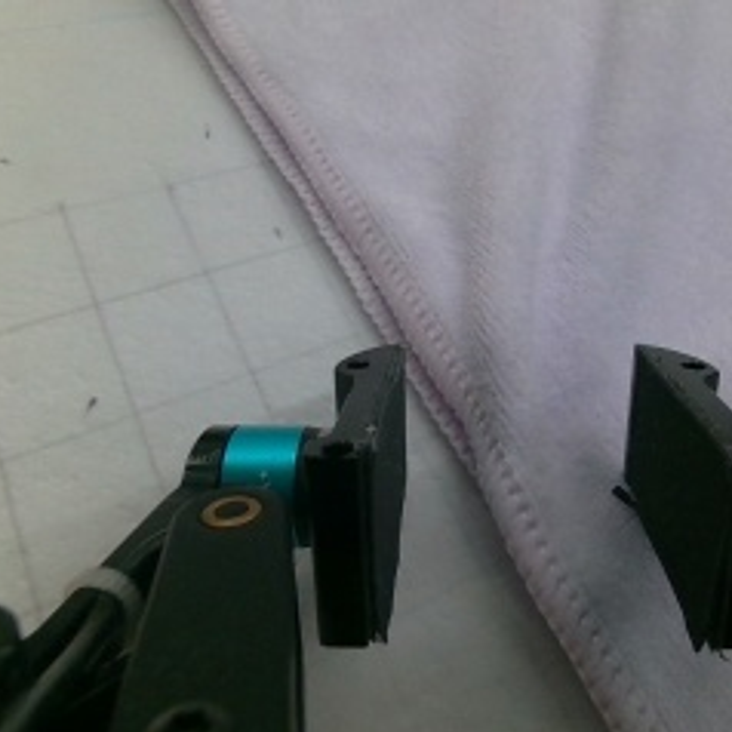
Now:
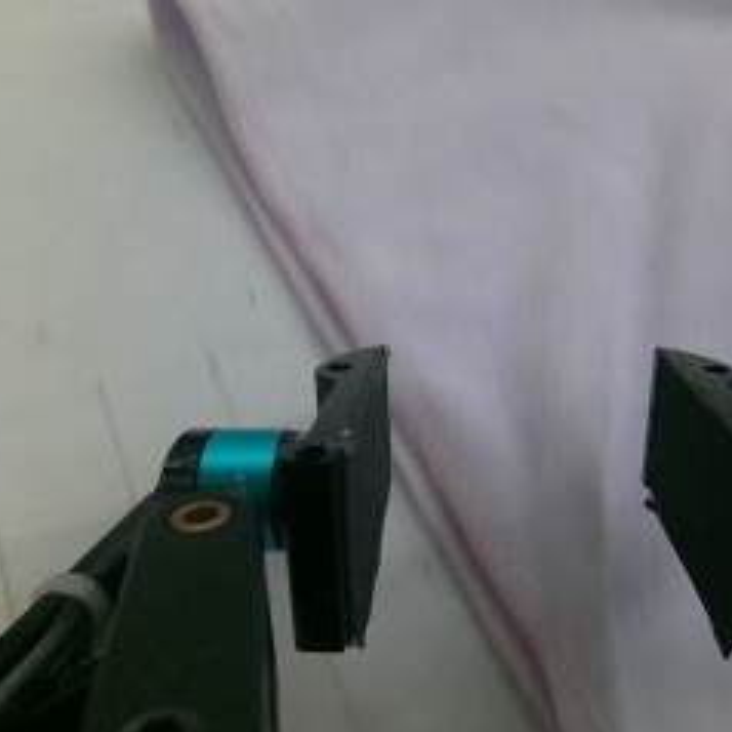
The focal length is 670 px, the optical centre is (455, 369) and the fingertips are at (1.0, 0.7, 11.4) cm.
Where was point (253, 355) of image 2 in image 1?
[208, 179]
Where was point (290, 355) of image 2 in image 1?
[244, 181]
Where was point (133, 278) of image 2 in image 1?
[92, 115]
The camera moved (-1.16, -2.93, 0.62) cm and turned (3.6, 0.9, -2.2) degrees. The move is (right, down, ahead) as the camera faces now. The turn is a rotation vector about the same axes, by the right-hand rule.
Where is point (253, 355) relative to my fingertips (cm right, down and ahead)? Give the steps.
Same point in image 1: (208, 179)
Lens distortion: small
With the camera's turn undone = (208, 179) rotated by (-3.6, -0.9, 2.2) degrees = (207, 213)
Parallax in y = 213 - 355 = -142 px
Pixels from centre = 213 - 369 = -156 px
Depth = (focal length * move down - pixels from centre * move ahead) / parallax = (670 * (-2.93) - (-156) * 0.62) / (-142) = (-1963.1 - (-96.72)) / (-142) = -1866.38 / (-142) = 13.1 cm
Right of the camera = (x - centre x) * depth / focal length = (253 - 455) * 13.1 / 670 = -3.9 cm
Down from the camera = (y - centre y) * depth / focal length = (355 - 369) * 13.1 / 670 = -0.3 cm
Offset = (right, down, depth) - fingertips = (-3.9, -0.3, 13.1) - (1.0, 0.7, 11.4) = (-4.9, -1.0, 1.7) cm
If I closed now, would that point be between the fingertips? no
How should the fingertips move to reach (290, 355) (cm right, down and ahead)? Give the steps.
Same point in image 1: (244, 181)
Lens distortion: small
With the camera's turn undone = (244, 181) rotated by (-3.6, -0.9, 2.2) degrees = (242, 217)
Parallax in y = 217 - 355 = -138 px
Pixels from centre = 217 - 369 = -152 px
Depth = (focal length * move down - pixels from centre * move ahead) / parallax = (670 * (-2.93) - (-152) * 0.62) / (-138) = (-1963.1 - (-94.24)) / (-138) = -1868.86 / (-138) = 13.5 cm
Right of the camera = (x - centre x) * depth / focal length = (290 - 455) * 13.5 / 670 = -3.3 cm
Down from the camera = (y - centre y) * depth / focal length = (355 - 369) * 13.5 / 670 = -0.3 cm
Offset = (right, down, depth) - fingertips = (-3.3, -0.3, 13.5) - (1.0, 0.7, 11.4) = (-4.3, -1.0, 2.1) cm
If I closed now, would that point be between the fingertips? no
